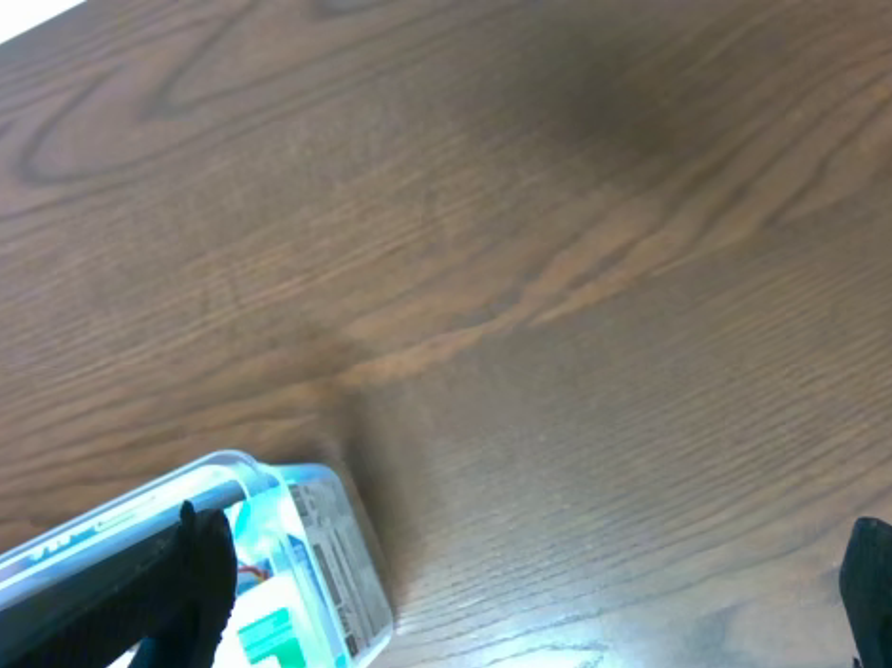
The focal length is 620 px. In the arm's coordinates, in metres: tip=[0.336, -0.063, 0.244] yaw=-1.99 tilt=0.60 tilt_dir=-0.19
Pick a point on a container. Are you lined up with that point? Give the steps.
Container: pixel (308, 627)
Where the gripper would land, going straight down: (611, 473)
Offset right in the picture ≈ -0.142 m
Offset up in the picture ≈ -0.070 m
Picture right, in the arm's axes = (cos(yaw), sin(yaw)) = (cos(-1.99), sin(-1.99)) = (-0.407, -0.913)
Picture up, in the arm's axes = (-sin(yaw), cos(yaw)) = (0.913, -0.407)
Move = offset right × picture right + offset up × picture up = -0.142 × (-0.407, -0.913) + (-0.070) × (0.913, -0.407) = (-0.006, 0.158) m
New position = tip + move = (0.336, -0.063) + (-0.006, 0.158) = (0.330, 0.095) m
Distance to move = √((-0.006)² + 0.158²) = 0.158 m
Lined up (within 0.02 m)? 0.158 ≥ 0.02, so no
